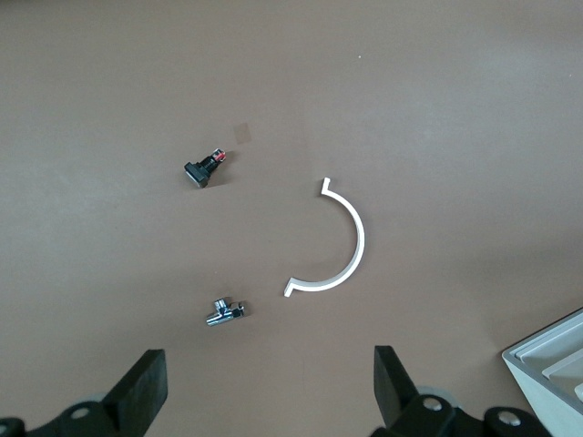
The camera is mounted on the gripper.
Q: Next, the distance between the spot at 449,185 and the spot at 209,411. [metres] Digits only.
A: 0.539
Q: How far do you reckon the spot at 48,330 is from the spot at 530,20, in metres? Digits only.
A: 0.910
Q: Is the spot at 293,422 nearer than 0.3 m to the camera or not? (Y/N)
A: N
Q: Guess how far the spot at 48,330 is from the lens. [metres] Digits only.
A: 0.578
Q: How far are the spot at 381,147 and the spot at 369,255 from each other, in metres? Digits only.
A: 0.172
